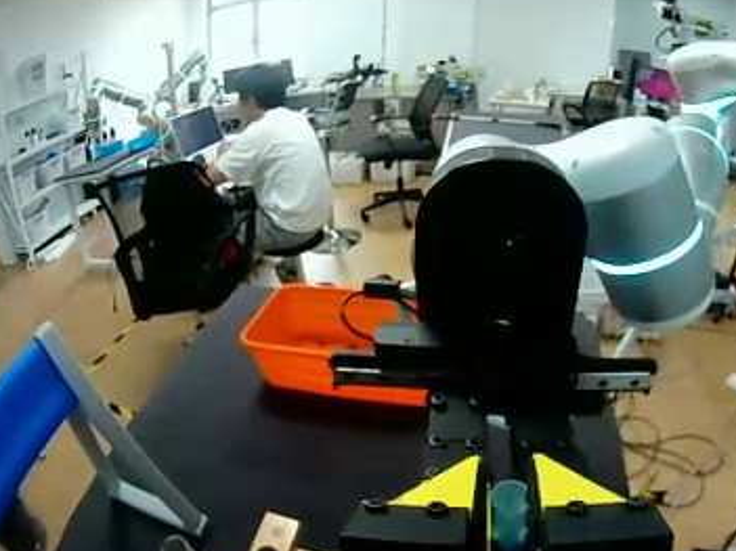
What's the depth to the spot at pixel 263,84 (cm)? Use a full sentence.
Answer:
The spot at pixel 263,84 appears at a camera distance of 193.9 centimeters.
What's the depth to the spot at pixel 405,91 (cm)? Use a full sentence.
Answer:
The spot at pixel 405,91 appears at a camera distance of 418.1 centimeters.
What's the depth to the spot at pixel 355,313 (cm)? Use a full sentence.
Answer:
The spot at pixel 355,313 appears at a camera distance of 68.2 centimeters.
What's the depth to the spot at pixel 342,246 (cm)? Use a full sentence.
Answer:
The spot at pixel 342,246 appears at a camera distance of 281.6 centimeters.
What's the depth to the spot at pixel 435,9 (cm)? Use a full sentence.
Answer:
The spot at pixel 435,9 appears at a camera distance of 441.6 centimeters.
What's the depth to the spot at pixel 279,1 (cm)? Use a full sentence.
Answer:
The spot at pixel 279,1 appears at a camera distance of 500.8 centimeters.
